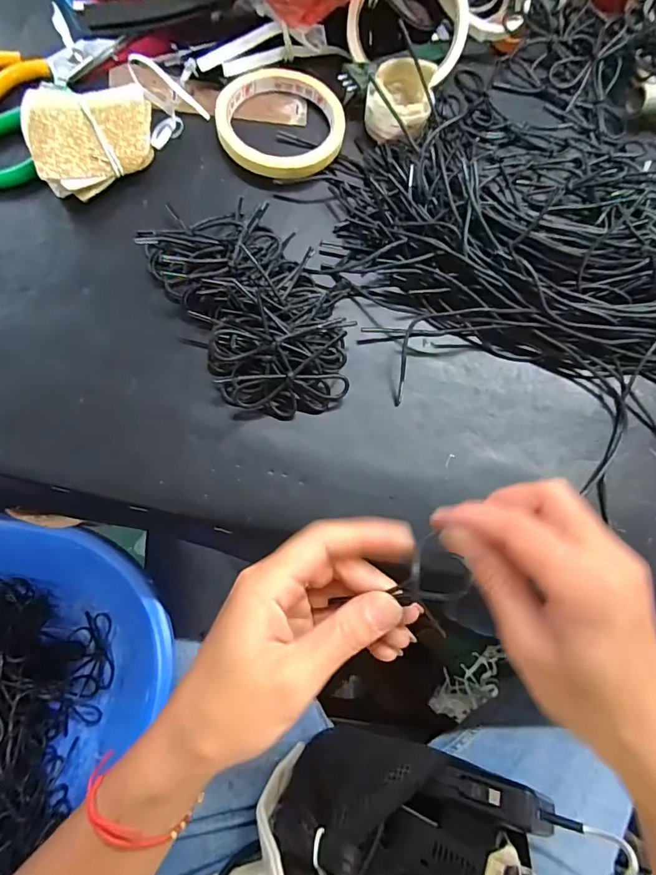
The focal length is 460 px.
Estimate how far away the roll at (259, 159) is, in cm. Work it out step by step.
Edge pixels: (215, 123), (345, 123)
Actual size ~ 9.7 cm
Apparent size = 345 - 215 = 130 px
Distance from the camera = focal length * actual size / apparent size = 460 * 9.7 / 130 = 34.3 cm
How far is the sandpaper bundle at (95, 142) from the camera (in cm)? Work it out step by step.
Edge pixels: (21, 132), (151, 132)
Actual size ~ 8.8 cm
Apparent size = 151 - 21 = 130 px
Distance from the camera = focal length * actual size / apparent size = 460 * 8.8 / 130 = 31.1 cm
